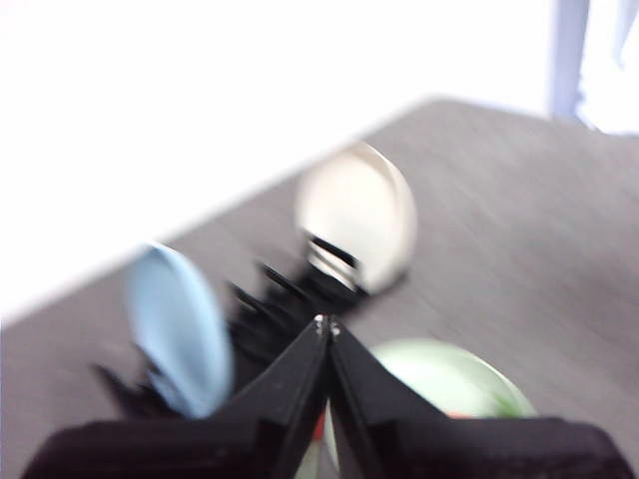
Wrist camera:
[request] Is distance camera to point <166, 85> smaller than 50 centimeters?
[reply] No
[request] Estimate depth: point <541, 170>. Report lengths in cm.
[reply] Roughly 83.4 centimeters
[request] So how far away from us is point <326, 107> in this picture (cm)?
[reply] Roughly 103.4 centimeters
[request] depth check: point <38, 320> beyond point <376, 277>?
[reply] Yes
